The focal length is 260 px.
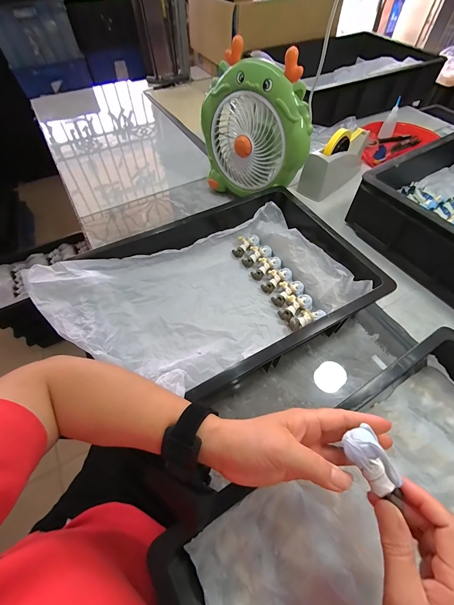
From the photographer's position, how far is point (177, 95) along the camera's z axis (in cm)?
123.3

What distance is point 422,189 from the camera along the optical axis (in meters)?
0.590

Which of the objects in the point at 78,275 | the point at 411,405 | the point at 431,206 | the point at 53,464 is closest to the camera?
the point at 411,405

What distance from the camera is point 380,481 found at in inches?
8.29

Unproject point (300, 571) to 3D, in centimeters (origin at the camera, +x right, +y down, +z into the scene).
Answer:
(7.5, 27.7, 26.8)

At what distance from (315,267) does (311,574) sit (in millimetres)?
402

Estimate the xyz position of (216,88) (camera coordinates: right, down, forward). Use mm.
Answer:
(-22, -424, 515)

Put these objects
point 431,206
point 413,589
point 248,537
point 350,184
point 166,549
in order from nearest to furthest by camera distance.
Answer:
point 413,589 → point 166,549 → point 248,537 → point 431,206 → point 350,184

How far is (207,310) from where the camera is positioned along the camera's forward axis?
455 mm

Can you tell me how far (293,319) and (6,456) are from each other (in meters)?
0.391

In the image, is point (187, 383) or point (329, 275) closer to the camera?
point (187, 383)

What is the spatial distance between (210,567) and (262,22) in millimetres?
1454

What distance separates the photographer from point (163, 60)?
1.118m

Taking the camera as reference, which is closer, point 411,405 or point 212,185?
point 411,405

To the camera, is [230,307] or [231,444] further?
[230,307]

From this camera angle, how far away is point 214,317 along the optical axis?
447mm

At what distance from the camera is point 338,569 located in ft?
0.872

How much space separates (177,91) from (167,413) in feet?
4.795

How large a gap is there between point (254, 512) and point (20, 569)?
8.42 inches

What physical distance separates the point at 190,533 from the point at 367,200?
1.987 ft

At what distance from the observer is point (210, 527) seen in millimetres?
278

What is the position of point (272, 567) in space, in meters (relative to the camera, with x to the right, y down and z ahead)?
(0.047, 0.274, 0.269)

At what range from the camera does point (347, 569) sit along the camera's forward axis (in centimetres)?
26.5
